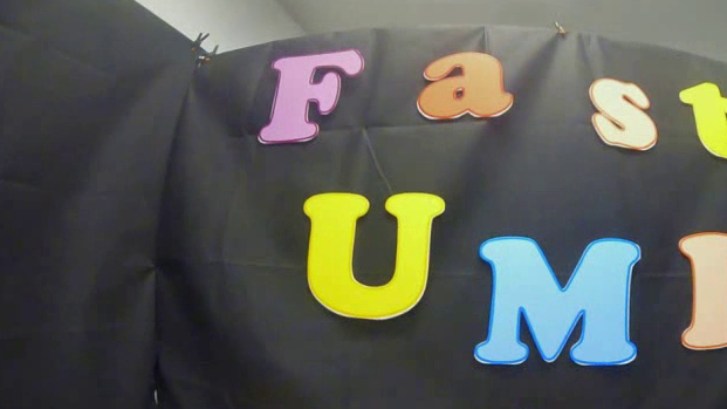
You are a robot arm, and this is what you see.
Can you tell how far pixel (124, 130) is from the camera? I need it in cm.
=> 88.4
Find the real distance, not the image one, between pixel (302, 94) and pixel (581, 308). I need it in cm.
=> 90.0
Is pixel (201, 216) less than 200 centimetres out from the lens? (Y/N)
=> Y
